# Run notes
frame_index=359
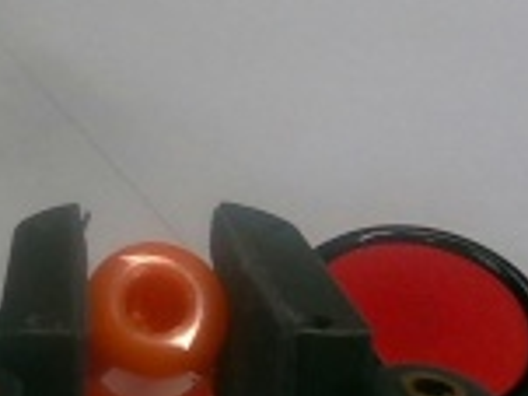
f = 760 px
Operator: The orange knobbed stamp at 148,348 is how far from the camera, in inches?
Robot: about 3.6 in
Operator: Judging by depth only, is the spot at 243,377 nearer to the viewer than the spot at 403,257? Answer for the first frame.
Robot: yep
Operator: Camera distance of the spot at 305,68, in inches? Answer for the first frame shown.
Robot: about 12.4 in
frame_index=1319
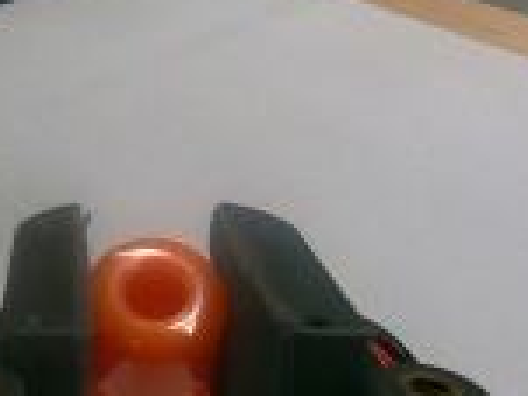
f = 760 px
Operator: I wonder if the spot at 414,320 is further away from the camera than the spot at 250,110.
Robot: nope
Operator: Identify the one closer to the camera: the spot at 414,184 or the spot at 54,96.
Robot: the spot at 414,184
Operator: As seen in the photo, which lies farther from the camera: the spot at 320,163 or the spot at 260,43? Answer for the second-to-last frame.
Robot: the spot at 260,43
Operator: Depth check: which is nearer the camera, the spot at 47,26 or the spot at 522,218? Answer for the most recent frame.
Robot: the spot at 522,218
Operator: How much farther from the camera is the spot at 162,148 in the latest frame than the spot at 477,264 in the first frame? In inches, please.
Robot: 6.1 in
